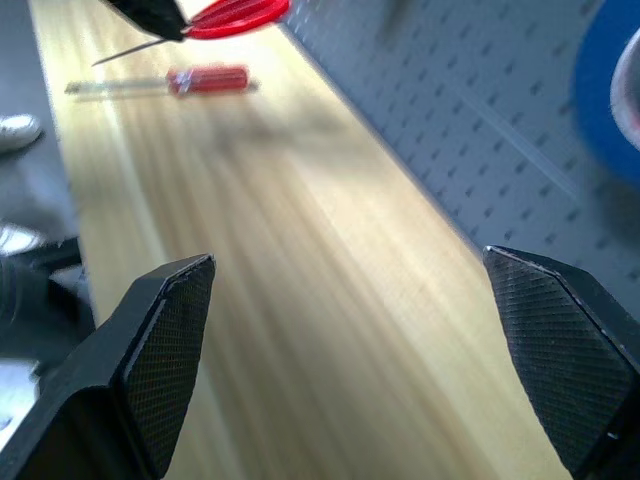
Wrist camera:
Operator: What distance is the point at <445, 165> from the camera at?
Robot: 35.2 centimetres
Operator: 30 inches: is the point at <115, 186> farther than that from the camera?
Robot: no
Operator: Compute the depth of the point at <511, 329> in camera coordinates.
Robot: 9.0 centimetres
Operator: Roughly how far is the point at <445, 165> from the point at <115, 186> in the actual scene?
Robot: 28.7 centimetres
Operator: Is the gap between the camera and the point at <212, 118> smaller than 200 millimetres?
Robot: no
